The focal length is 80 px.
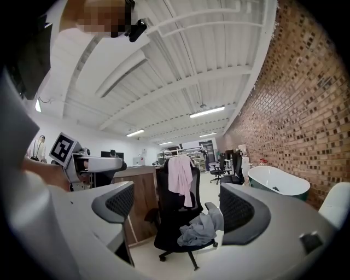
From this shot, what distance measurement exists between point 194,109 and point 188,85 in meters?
1.422

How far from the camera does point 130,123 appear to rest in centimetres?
345.1

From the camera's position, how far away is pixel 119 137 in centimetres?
418.6

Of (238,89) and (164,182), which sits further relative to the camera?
(238,89)

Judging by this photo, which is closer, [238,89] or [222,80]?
[222,80]

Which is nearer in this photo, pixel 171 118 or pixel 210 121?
pixel 171 118

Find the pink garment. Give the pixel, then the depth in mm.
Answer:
(180, 178), 870 mm

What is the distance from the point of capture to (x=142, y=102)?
210.4 centimetres

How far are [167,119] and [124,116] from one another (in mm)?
1823

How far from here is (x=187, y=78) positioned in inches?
64.19

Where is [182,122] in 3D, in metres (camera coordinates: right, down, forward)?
(0.271, -0.983, 4.072)

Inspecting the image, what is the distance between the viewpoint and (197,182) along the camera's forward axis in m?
0.900

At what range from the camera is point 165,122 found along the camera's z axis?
12.717 ft

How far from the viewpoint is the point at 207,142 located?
18.340 feet

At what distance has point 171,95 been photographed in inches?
86.59

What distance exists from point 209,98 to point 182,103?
37.59 inches

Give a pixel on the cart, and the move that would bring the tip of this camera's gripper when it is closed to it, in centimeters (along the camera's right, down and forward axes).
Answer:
(139,200), offset (-39.0, 57.2, 61.8)

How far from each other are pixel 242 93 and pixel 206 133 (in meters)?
3.501

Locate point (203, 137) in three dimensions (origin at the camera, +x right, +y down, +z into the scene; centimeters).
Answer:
(184.7, -25.3, 553.8)
